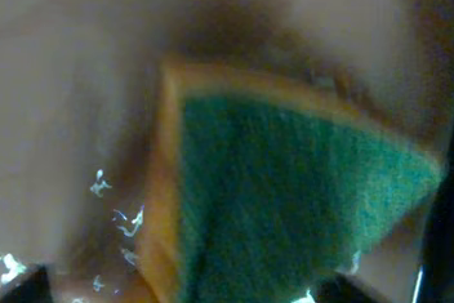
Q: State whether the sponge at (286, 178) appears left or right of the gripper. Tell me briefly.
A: Right.
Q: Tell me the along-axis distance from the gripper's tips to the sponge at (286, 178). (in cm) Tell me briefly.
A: Estimated 0.5 centimeters.
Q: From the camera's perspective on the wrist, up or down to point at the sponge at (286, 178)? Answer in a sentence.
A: That's a move up.
